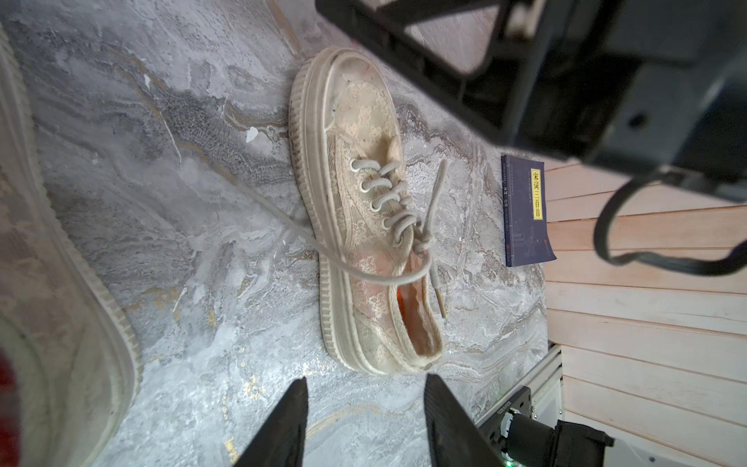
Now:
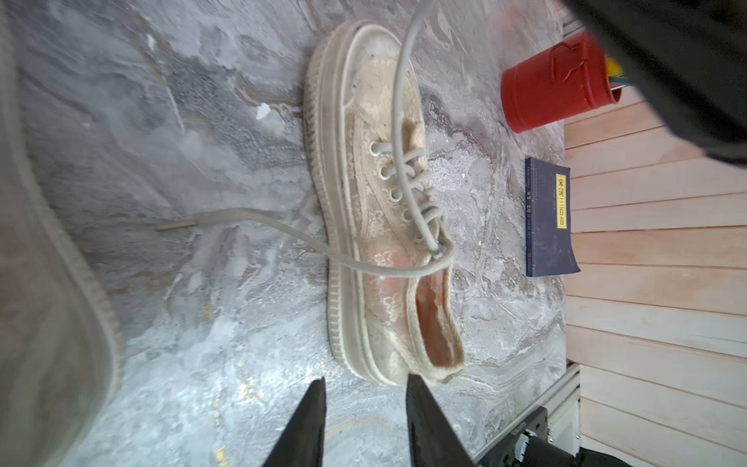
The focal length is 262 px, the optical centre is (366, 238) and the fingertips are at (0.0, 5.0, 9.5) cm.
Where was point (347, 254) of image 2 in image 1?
[335, 259]
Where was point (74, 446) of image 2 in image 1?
[107, 445]
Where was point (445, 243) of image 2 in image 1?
[419, 252]
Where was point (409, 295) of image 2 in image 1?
[392, 294]
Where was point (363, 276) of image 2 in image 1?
[350, 280]
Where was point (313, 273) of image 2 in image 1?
[305, 278]
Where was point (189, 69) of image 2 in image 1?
[183, 102]
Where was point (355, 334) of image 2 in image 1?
[346, 330]
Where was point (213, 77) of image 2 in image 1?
[204, 107]
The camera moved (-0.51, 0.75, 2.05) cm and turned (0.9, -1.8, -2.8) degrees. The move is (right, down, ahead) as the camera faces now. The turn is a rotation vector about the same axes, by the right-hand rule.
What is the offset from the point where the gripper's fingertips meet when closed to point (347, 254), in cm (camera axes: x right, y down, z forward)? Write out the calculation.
Match in image 1: (335, 259)
Lens distortion: small
Corrected for the turn = (335, 259) rotated by (-0.9, 1.8, 2.8) degrees = (342, 262)
Disparity in y = 262 - 254 = 8 px, too small to triangulate
Depth ≈ 17.7 cm
Right of the camera = (x - centre x) · depth / focal length = (347 - 366) · 17.7 / 262 = -1.3 cm
Down from the camera = (y - centre y) · depth / focal length = (254 - 238) · 17.7 / 262 = 1.1 cm
From the fingertips = (right, down, depth) - fingertips = (-1.3, 1.1, 17.7) - (0.0, 5.0, 9.5) = (-1.3, -3.9, 8.2) cm
Between the fingers? no
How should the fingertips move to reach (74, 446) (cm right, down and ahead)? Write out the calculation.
Match in image 1: (107, 445)
Lens distortion: small
Corrected for the turn = (107, 445) rotated by (-0.9, 1.8, 2.8) degrees = (110, 433)
Disparity in x = 110 - 74 = 36 px
Pixels from centre = 110 - 366 = -256 px
Depth = (focal length · move right - pixels from centre · move ahead) / disparity = (262 · (-0.51) - (-256) · 2.05) / 36 = (-133.62 - (-524.8)) / 36 = 391.18 / 36 = 10.9 cm
Right of the camera ≈ -12.2 cm
Down from the camera ≈ 8.1 cm
From the fingertips = (right, down, depth) - fingertips = (-12.2, 8.1, 10.9) - (0.0, 5.0, 9.5) = (-12.2, 3.1, 1.4) cm
Between the fingers? no
